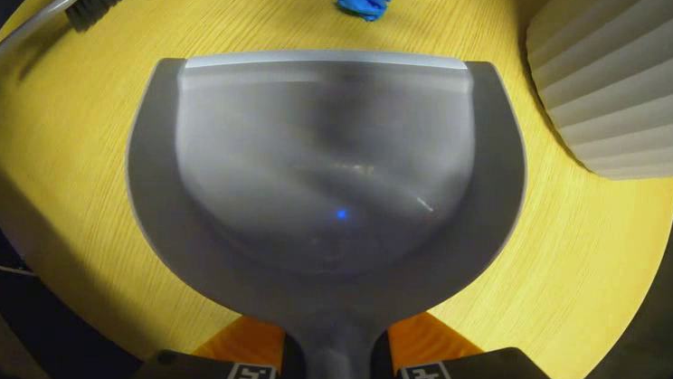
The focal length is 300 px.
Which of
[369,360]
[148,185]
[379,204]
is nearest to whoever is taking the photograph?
[369,360]

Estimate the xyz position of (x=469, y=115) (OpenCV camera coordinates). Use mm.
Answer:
(81, -49, 156)

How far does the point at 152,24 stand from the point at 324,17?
0.162 m

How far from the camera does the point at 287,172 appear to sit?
159 mm

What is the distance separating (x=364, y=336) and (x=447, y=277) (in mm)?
49

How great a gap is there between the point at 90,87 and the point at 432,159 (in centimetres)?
29.4

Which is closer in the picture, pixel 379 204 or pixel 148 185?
pixel 148 185

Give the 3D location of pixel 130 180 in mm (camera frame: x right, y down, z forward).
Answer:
(-92, -3, 106)

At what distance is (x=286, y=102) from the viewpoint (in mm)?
156

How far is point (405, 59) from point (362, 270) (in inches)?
5.40

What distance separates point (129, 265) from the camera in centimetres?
17.0

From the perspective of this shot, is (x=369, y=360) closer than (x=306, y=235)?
Yes

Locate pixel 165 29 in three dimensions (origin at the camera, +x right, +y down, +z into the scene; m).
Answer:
(-0.151, -0.157, 0.185)

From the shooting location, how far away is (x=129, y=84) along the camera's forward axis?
0.180 m

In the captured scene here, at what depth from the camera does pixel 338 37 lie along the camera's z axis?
19.0cm

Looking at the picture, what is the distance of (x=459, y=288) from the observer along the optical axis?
0.109 m

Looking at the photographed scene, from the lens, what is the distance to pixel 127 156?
107 mm

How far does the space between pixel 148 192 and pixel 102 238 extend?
4.63 inches

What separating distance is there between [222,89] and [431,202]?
5.67 inches

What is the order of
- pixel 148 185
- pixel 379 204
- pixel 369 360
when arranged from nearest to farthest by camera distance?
pixel 369 360 → pixel 148 185 → pixel 379 204

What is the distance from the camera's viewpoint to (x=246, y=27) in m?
0.188

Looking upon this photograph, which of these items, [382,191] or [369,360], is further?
[382,191]

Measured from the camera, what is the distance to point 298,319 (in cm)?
10.9
